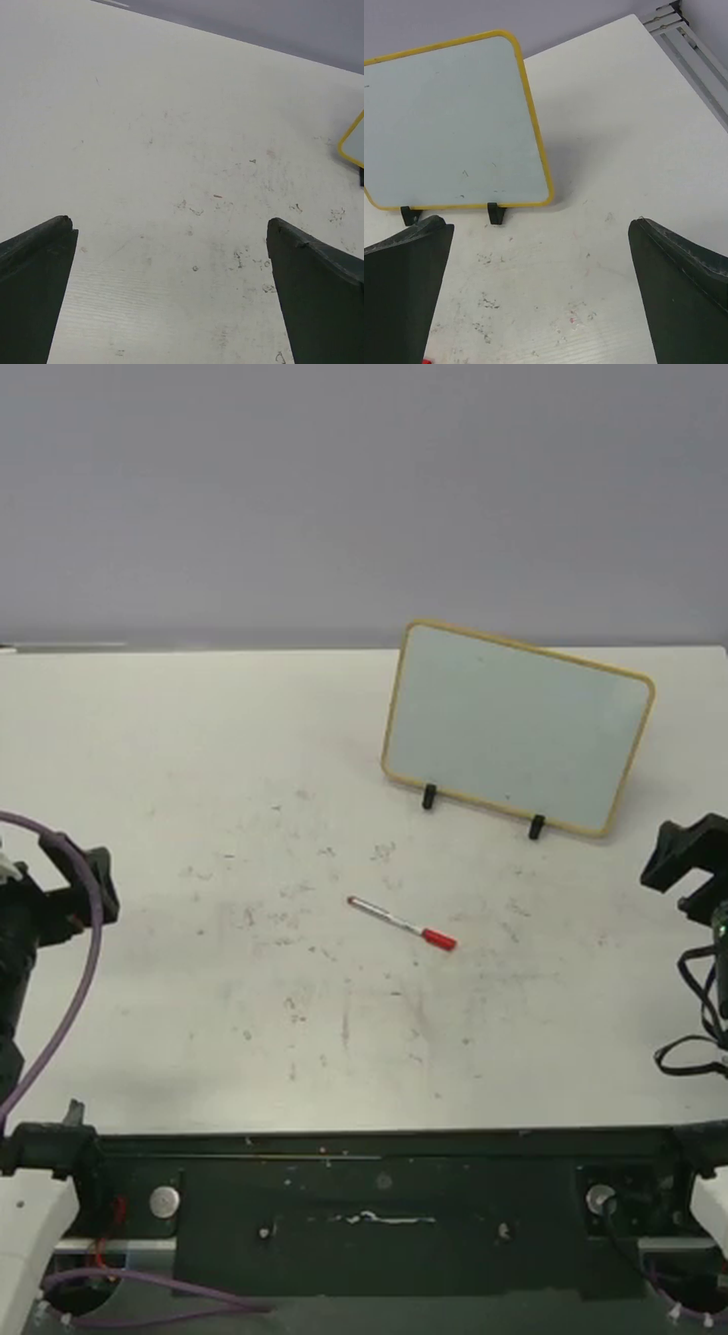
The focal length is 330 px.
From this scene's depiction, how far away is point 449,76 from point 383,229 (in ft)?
0.927

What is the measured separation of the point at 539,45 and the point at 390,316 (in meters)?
0.627

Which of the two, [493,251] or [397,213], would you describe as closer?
[493,251]

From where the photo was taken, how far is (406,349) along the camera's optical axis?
0.328ft

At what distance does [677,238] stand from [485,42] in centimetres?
29.8

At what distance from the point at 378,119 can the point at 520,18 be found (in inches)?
12.67

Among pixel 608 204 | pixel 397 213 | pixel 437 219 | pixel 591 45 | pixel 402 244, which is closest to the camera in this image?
pixel 402 244

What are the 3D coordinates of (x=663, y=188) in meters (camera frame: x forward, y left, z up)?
(0.406, -0.145, -0.009)

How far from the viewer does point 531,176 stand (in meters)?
0.404

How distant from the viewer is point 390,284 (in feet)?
0.290

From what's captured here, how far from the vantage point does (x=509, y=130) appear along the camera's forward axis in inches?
14.90

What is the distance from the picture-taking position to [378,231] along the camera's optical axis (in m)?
0.510

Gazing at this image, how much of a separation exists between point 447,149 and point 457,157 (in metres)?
0.016

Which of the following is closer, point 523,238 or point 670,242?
point 670,242

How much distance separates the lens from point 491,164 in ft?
1.340

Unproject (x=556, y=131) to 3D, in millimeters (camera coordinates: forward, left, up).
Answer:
(510, -16, 78)

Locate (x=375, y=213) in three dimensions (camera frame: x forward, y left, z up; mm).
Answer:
(534, 279, -51)

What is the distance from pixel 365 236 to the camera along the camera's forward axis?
20.20 inches

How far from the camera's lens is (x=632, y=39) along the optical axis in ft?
1.876

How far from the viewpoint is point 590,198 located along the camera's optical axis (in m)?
0.429

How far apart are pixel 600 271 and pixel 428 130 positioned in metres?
0.267

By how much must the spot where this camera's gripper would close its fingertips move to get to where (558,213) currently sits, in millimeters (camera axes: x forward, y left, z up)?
(283, -19, -23)

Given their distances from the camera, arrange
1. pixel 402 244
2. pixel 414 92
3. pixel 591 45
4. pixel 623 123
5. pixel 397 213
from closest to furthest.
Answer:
pixel 402 244, pixel 414 92, pixel 623 123, pixel 397 213, pixel 591 45

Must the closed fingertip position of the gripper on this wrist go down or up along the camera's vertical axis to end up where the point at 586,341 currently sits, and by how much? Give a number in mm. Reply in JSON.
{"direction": "down", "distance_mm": 148}

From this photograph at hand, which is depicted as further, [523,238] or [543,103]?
[543,103]

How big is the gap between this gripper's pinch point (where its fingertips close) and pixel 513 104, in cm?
23.9

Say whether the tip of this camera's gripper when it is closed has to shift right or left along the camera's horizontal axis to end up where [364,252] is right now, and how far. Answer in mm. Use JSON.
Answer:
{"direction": "left", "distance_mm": 49}
